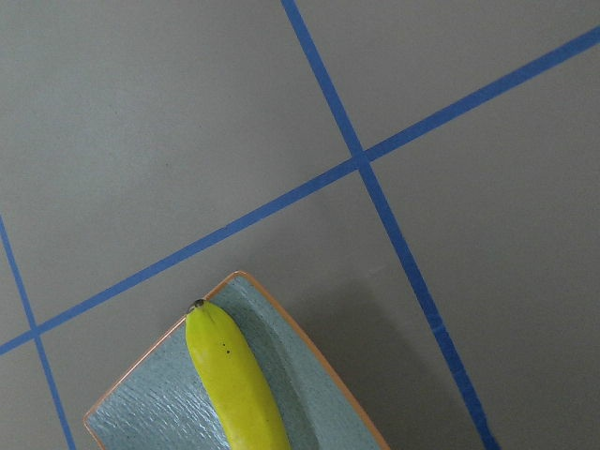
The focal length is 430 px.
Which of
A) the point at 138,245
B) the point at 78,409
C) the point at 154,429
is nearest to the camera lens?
the point at 154,429

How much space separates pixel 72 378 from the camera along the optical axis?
1.517 ft

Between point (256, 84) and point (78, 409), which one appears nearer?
point (256, 84)

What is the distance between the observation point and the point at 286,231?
36.3cm

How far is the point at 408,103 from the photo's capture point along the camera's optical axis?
1.059 feet

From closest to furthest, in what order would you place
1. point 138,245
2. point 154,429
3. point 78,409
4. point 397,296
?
point 397,296, point 154,429, point 138,245, point 78,409

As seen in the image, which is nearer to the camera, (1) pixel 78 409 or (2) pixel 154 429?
(2) pixel 154 429

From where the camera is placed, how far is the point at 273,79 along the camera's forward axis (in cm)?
36.4

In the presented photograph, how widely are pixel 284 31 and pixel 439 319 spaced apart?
0.850 ft

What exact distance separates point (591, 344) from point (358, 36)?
0.892ft

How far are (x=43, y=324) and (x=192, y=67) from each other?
1.062 feet

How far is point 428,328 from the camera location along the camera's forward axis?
32.1cm

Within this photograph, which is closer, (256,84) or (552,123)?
(552,123)

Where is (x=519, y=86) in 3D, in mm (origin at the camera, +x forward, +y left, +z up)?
(295, -149, 95)

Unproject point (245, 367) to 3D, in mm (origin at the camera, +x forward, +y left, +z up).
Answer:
(298, 38, -96)

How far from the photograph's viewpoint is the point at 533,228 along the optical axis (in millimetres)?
294

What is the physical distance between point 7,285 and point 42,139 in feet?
0.571

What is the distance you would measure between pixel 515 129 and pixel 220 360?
0.835 ft

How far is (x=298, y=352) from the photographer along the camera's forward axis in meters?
0.300

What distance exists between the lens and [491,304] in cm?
30.5

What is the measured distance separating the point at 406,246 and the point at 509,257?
0.070 metres

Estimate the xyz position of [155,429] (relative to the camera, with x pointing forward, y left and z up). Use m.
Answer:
(0.354, 0.118, -0.165)

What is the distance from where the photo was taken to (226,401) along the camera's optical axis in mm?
295
